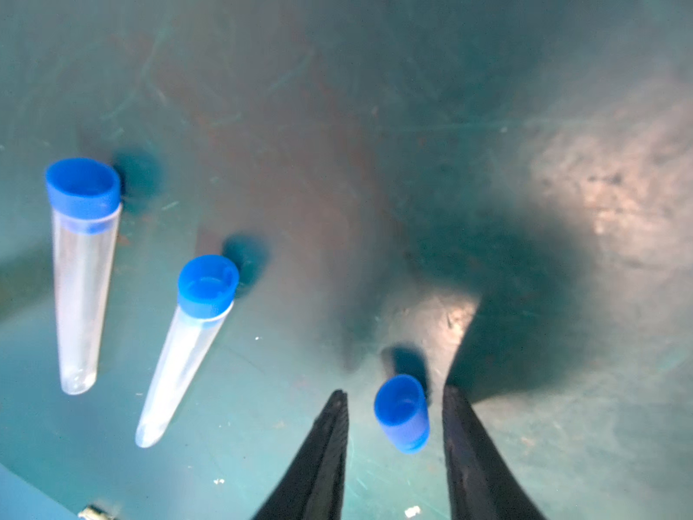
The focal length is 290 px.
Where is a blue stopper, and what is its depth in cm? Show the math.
Pixel: (401, 412)
Edges: (395, 376), (408, 453)
Span in pixels = √((408 - 395)² + (453 - 376)²) = 78 px
Real span ≈ 2.5 cm
Distance = focal length × real span / span in pixels = 290 × 2.5 / 78 = 9.3 cm
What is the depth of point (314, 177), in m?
0.08
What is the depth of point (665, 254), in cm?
6.0
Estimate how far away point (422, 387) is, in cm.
9.8
